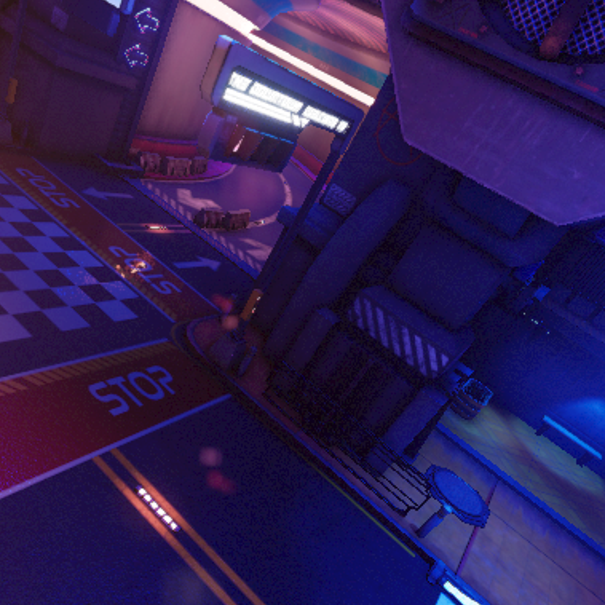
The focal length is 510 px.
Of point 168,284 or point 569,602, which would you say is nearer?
point 569,602

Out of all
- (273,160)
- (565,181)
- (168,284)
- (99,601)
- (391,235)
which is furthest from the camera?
(168,284)

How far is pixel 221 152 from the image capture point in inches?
354

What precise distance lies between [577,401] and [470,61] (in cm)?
1687

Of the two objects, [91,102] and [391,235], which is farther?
[91,102]

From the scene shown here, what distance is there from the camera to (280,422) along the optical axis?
13.5m

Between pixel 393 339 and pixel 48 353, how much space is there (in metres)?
8.67

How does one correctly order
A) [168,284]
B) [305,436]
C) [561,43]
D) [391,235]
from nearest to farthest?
1. [561,43]
2. [305,436]
3. [391,235]
4. [168,284]

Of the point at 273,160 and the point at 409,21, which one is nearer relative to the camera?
the point at 409,21

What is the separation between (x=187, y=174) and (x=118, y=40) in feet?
28.3

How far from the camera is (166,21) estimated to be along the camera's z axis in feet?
80.8

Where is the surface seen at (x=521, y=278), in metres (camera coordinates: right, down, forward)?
(9.38, -0.80, 24.73)

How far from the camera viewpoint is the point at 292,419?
13.8 metres

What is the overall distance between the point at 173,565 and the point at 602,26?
10.7 metres

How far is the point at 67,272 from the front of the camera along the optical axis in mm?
14926

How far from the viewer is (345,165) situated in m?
16.5

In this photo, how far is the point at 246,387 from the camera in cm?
1418

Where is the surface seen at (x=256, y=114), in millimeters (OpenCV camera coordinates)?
(-866, -3139, 9292)

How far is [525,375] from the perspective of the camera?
2286 centimetres

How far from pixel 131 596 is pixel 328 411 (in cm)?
784

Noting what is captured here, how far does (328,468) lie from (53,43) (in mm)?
19733

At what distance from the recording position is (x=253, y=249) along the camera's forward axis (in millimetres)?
25680

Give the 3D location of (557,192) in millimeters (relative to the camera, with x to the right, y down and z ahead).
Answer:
(4109, -1704, 9614)
